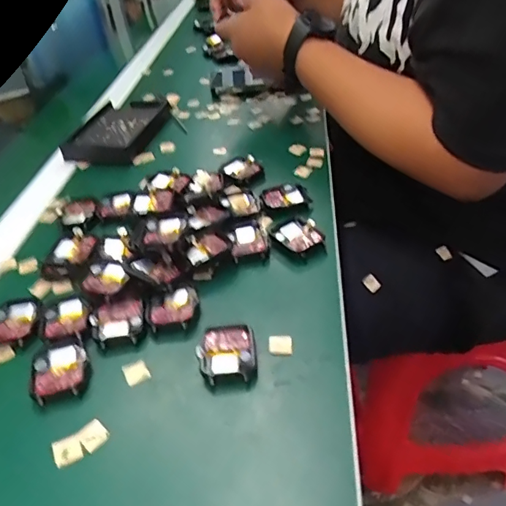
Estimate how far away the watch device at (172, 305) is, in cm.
36.9
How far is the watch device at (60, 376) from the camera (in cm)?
33.2
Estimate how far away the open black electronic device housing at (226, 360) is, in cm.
33.1
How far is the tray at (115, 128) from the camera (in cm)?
62.6
